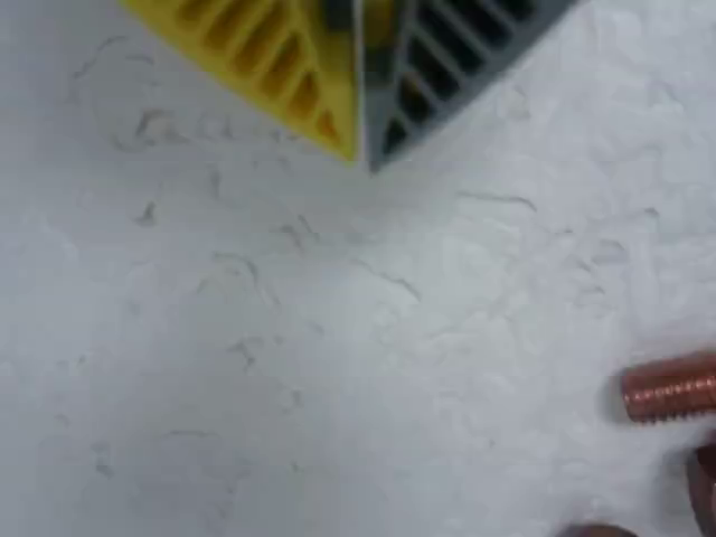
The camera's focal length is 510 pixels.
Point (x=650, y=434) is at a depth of 141 millimeters.
